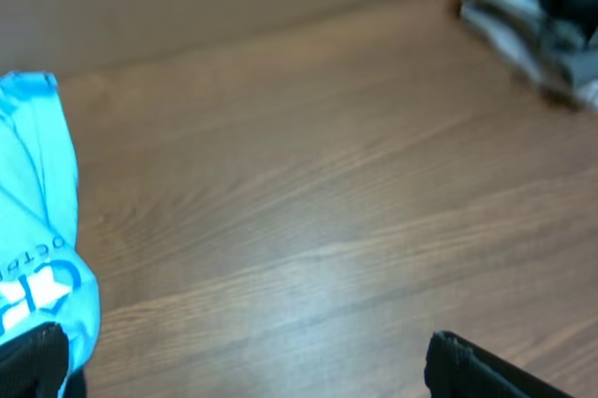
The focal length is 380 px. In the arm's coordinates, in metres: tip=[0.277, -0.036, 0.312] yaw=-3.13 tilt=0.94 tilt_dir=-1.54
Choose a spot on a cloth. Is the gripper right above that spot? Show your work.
Cloth: at (21, 284)
Where the gripper would land: (252, 390)
Offset right in the image ≈ -0.249 m
Offset up in the image ≈ 0.099 m
Image right, in the arm's axes = (cos(yaw), sin(yaw)) = (cos(-3.13), sin(-3.13)) = (-1.000, -0.012)
Image up, in the arm's axes = (-sin(yaw), cos(yaw)) = (0.012, -1.000)
Move = offset right × image right + offset up × image up = -0.249 × (-1.000, -0.012) + 0.099 × (0.012, -1.000) = (0.250, -0.096) m
Target = tip + move = (0.277, -0.036) + (0.250, -0.096) = (0.527, -0.132) m
Distance to move = √(0.250² + (-0.096)²) = 0.268 m
Lined up (within 0.02 m)? 0.268 ≥ 0.02, so no
